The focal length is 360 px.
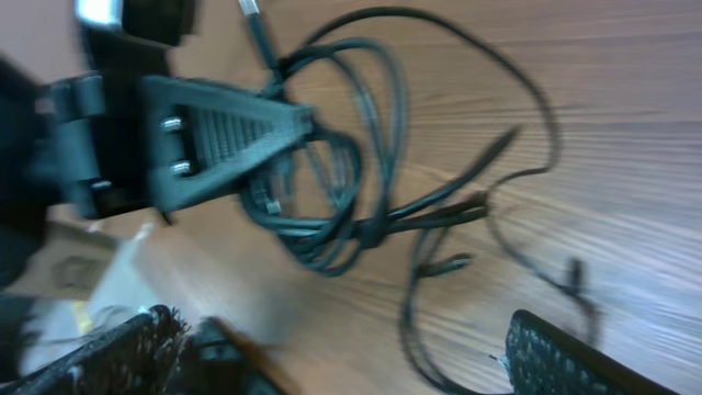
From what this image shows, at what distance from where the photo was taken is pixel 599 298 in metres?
0.337

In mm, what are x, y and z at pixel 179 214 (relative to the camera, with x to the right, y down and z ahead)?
(-402, 45, 846)

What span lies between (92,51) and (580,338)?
43.4cm

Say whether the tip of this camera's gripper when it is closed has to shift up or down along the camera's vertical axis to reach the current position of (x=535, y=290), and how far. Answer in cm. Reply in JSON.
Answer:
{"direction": "down", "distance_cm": 6.4}

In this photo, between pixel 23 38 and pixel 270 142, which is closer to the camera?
pixel 270 142

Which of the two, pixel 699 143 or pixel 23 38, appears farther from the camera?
pixel 23 38

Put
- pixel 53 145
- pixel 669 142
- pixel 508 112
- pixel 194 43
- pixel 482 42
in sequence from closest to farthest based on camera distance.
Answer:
pixel 53 145, pixel 669 142, pixel 508 112, pixel 482 42, pixel 194 43

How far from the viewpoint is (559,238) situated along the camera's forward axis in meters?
0.374

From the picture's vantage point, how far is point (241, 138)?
168 millimetres

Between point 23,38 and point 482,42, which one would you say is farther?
point 23,38

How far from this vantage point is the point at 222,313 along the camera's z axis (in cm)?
63.1

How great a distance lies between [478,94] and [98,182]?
46.9 cm

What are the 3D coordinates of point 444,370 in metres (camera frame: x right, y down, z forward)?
(0.107, 0.192, 0.390)

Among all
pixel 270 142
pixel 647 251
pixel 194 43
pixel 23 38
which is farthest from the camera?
pixel 194 43

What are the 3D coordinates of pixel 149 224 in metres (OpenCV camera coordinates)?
(-0.513, 0.074, 0.917)

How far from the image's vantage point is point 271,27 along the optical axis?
93.9 centimetres

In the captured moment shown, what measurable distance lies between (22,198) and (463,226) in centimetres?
41.2

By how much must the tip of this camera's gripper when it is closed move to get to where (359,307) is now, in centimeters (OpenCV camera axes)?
(1.5, 11.6, 38.4)

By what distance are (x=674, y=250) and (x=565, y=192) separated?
0.341 feet

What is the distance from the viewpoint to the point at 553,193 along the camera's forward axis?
395 mm

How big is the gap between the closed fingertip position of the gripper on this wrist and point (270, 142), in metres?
0.098

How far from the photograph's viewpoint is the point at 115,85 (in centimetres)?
15.9

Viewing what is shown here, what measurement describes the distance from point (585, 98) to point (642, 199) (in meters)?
0.136

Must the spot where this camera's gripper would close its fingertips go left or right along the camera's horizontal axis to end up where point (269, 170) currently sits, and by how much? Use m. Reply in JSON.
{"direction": "left", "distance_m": 0.038}

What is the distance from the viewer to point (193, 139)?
6.87 inches

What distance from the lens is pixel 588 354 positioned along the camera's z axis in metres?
0.068

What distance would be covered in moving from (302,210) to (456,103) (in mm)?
300
